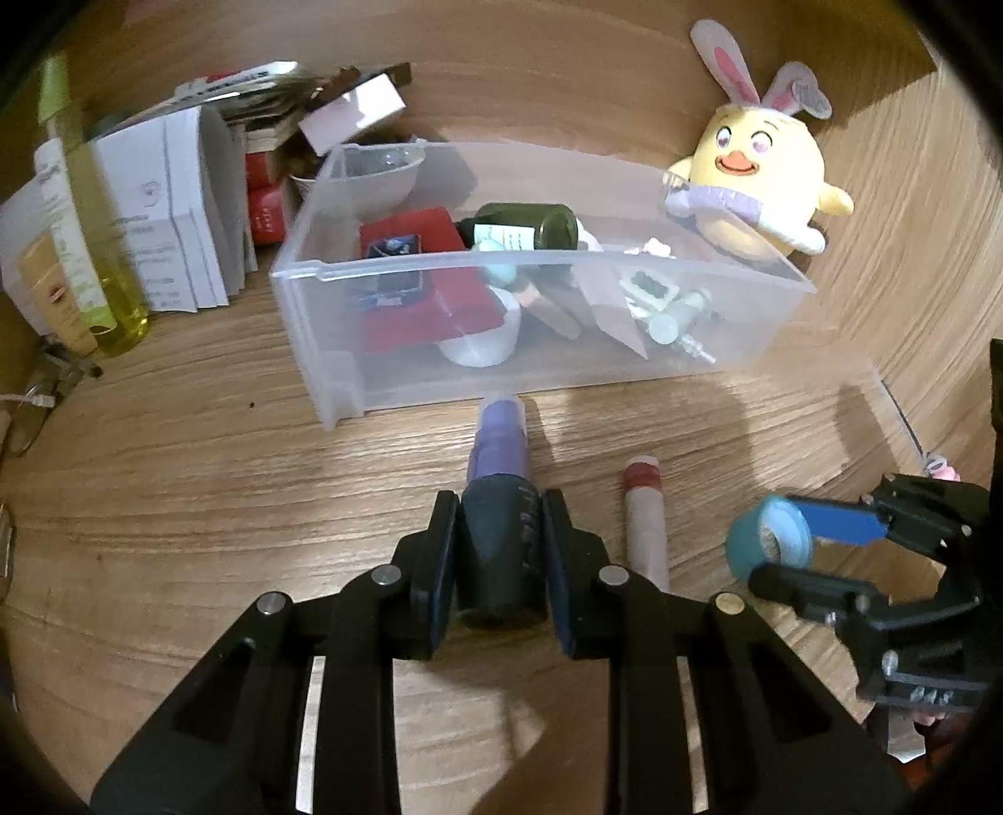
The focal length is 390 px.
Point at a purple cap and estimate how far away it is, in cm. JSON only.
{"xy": [499, 442], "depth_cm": 13.0}
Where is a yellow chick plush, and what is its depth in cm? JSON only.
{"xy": [757, 165], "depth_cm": 24.5}
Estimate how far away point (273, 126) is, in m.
0.165
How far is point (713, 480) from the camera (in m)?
0.159
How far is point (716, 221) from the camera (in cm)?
22.1
